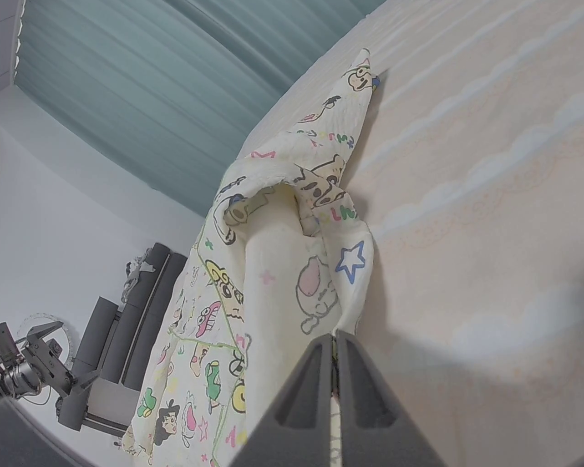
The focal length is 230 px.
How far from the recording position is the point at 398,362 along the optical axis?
0.09 metres

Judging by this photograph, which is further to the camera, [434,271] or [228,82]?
[228,82]

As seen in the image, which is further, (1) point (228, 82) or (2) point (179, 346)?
(1) point (228, 82)

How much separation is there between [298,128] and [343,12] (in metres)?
1.35

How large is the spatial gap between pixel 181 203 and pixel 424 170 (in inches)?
98.81

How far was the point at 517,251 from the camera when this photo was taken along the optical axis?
0.213ft

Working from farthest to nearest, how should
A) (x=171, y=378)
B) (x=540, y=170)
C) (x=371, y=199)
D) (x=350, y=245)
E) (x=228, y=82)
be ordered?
(x=228, y=82) > (x=171, y=378) > (x=371, y=199) > (x=350, y=245) > (x=540, y=170)

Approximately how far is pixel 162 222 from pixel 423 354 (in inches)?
95.50

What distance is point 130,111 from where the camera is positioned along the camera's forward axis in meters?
1.56

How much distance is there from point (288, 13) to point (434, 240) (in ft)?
4.89

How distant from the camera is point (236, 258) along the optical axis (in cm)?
12.5

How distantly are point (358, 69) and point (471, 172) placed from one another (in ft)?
0.64

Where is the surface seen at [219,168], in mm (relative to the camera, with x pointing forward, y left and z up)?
(1932, 625, 540)

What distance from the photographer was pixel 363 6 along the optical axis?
2.897 ft

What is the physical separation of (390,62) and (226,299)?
0.34 metres

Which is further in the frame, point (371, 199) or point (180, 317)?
point (180, 317)

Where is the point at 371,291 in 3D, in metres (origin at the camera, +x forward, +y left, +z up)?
(0.116, -0.041, -0.031)

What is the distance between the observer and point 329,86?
0.43 metres

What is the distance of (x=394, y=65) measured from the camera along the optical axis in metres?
0.24

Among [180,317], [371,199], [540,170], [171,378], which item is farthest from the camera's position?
[180,317]

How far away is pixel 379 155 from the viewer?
0.17 meters

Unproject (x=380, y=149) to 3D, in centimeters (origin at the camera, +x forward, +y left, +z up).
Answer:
(17.4, -7.1, 6.8)

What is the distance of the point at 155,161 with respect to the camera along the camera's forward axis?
1925 mm
